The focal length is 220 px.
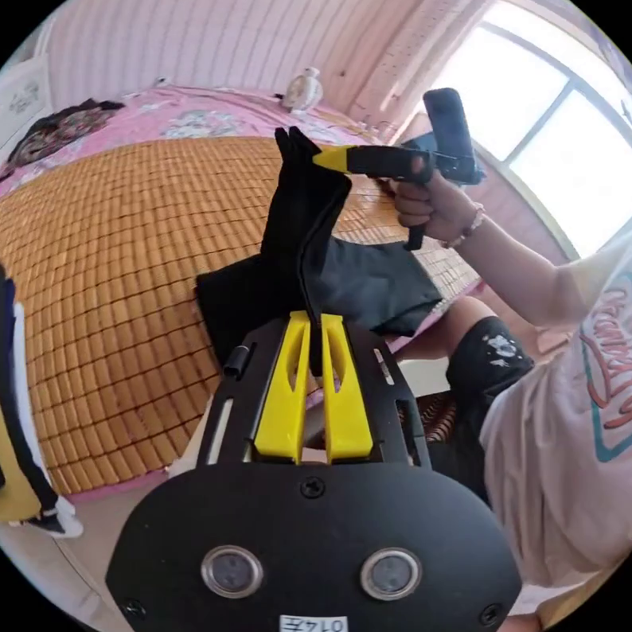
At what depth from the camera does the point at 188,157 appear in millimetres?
504

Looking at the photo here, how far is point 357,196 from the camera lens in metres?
0.707

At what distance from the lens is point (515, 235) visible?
1.251 meters

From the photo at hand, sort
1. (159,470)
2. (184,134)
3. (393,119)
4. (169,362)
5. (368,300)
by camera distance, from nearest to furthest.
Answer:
1. (159,470)
2. (169,362)
3. (368,300)
4. (184,134)
5. (393,119)

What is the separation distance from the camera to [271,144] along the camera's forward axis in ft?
2.286

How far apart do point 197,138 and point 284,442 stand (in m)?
0.929

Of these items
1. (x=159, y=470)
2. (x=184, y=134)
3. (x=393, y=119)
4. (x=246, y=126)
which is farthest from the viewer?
(x=393, y=119)

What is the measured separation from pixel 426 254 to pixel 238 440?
77.6cm

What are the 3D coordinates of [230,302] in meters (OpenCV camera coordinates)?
(-0.128, -0.019, 0.321)

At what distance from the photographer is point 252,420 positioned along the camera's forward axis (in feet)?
0.222

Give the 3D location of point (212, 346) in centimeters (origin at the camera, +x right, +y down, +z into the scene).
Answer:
(-15.4, 4.5, 31.1)

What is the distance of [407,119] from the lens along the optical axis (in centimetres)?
138.4

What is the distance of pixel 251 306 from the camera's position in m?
0.330

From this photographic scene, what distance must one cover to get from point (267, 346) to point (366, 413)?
0.166 feet

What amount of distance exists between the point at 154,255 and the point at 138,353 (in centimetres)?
17.8

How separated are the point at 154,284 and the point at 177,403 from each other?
19.5cm

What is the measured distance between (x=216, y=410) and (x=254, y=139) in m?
0.953

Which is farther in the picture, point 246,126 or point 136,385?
point 246,126

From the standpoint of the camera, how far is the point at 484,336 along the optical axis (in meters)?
0.463

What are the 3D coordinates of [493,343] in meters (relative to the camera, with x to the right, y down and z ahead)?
(0.429, 0.068, 0.437)

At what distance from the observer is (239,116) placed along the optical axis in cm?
77.8

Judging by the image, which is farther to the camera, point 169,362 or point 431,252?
point 431,252

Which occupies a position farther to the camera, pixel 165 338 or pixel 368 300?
pixel 368 300
